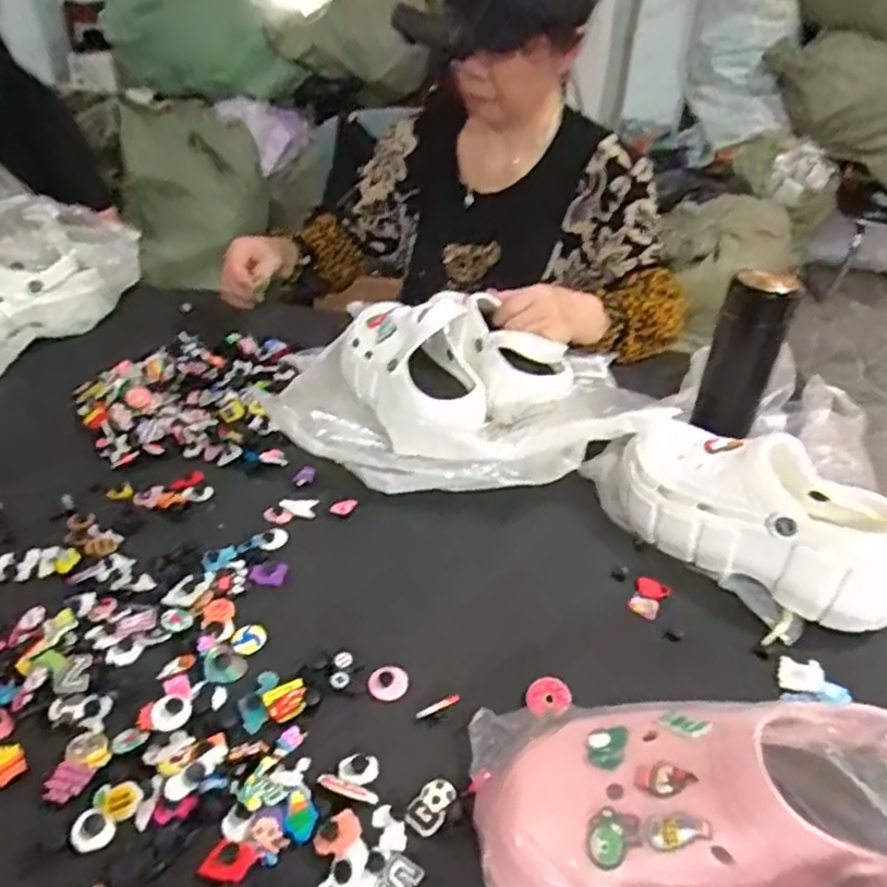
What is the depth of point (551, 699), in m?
0.472
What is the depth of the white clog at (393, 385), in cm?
74.7
